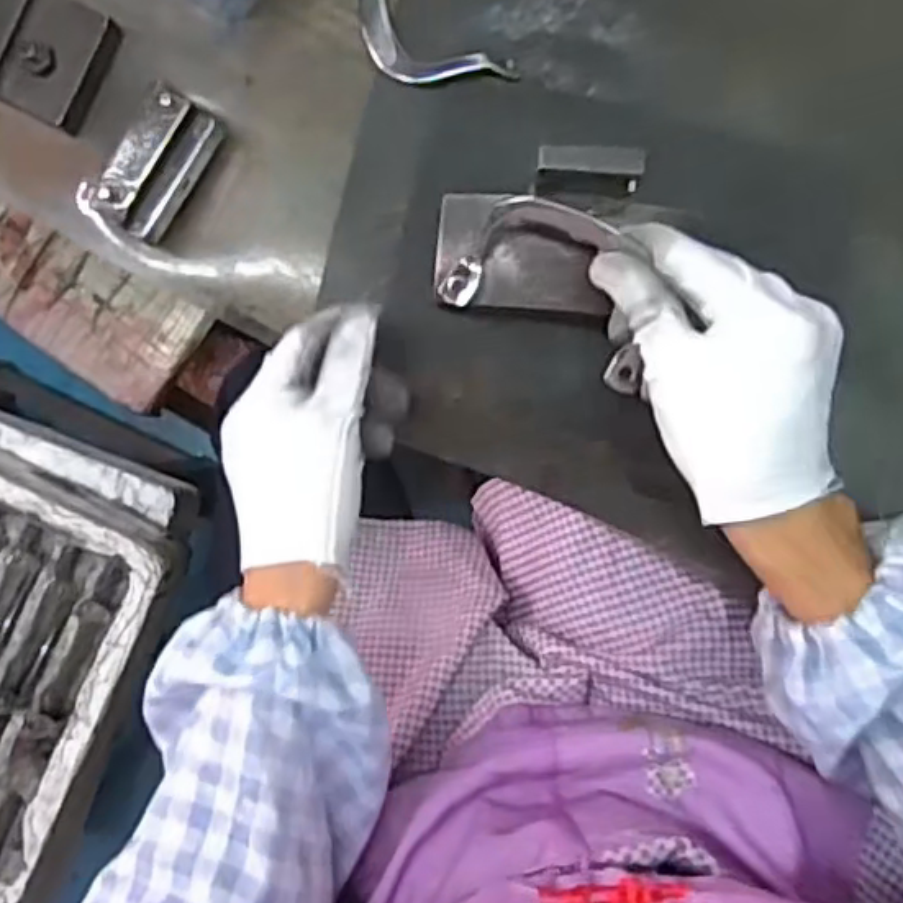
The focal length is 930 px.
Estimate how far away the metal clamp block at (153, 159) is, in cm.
47.7
